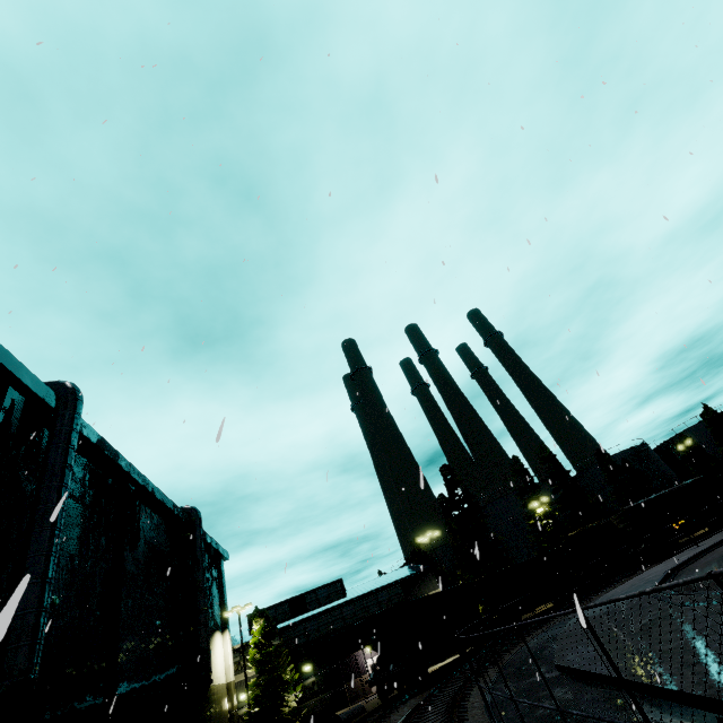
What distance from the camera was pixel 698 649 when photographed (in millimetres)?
8383

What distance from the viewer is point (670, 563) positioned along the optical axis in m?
29.0

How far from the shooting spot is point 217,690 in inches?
1133

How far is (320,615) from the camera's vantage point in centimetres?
3716

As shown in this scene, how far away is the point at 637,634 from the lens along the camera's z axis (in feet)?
39.4

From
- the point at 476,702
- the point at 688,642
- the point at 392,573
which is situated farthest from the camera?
the point at 392,573

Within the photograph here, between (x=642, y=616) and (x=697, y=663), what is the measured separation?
8791 millimetres

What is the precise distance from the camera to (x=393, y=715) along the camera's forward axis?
17672 mm

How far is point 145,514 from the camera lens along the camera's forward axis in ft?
79.3

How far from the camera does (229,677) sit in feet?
103

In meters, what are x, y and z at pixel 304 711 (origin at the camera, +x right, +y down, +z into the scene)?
(-4.74, 29.08, 30.06)

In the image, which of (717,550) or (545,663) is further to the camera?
(717,550)

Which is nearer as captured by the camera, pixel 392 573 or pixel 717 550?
pixel 717 550

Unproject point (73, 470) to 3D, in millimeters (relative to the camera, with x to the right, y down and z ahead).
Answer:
(-14179, 5376, 17828)

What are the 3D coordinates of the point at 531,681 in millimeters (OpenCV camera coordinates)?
(6188, 11656, 13156)

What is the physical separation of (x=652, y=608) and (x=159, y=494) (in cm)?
2772

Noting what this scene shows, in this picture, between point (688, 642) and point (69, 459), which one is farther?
point (69, 459)

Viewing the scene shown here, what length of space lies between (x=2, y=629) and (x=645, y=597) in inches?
1023

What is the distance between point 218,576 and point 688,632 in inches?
1488

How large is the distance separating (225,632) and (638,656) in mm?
35289

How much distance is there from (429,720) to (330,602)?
3084cm

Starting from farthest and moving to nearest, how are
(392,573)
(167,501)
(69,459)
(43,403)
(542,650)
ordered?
(392,573), (167,501), (542,650), (43,403), (69,459)

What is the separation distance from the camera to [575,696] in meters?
9.55
